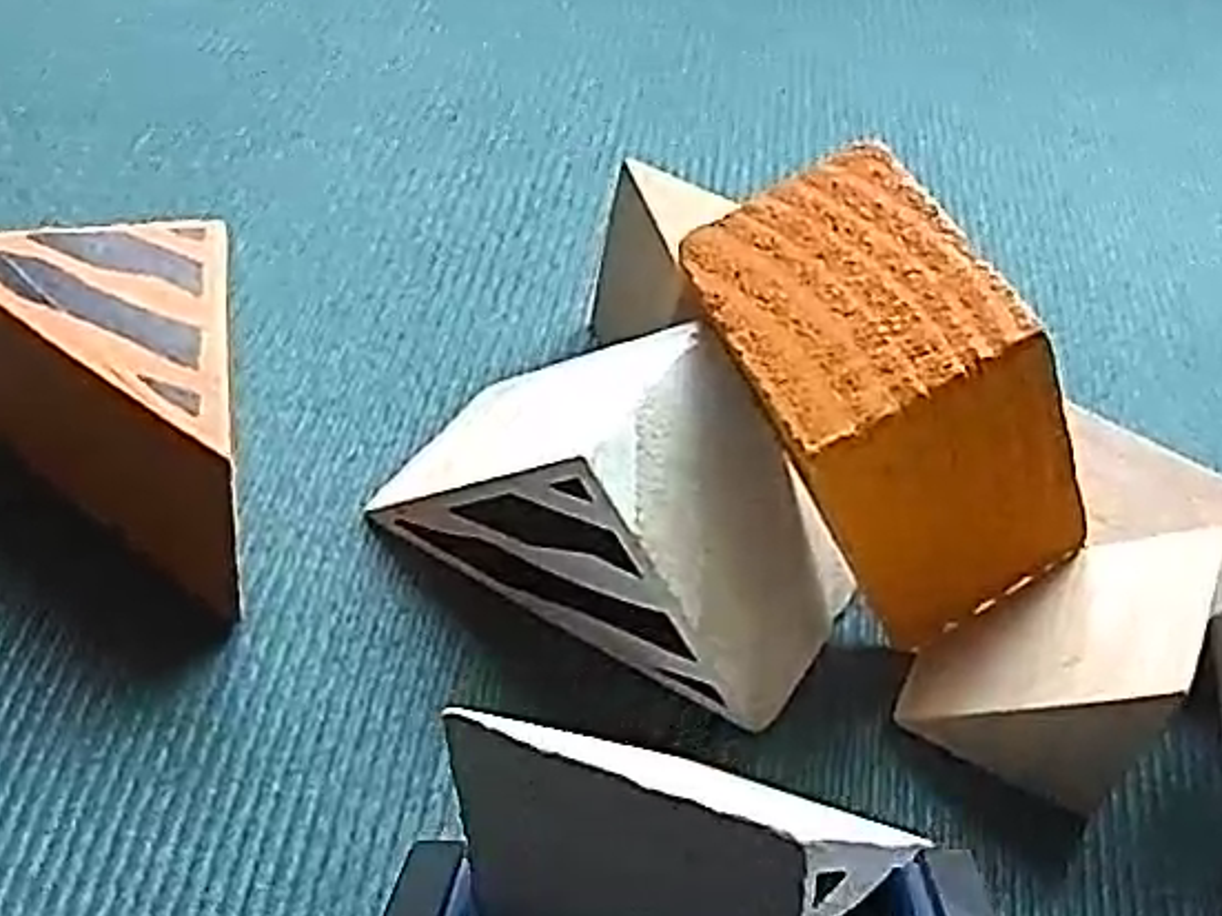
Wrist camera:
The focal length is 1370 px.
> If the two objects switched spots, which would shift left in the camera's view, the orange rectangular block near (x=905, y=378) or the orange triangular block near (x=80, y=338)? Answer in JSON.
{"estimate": "the orange rectangular block"}
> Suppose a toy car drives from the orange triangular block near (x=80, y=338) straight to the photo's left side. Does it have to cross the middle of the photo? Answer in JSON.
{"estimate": "no"}
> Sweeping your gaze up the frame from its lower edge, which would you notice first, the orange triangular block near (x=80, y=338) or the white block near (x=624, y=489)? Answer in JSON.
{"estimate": "the white block"}
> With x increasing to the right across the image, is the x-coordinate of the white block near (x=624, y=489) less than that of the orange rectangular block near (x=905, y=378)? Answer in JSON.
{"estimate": "yes"}
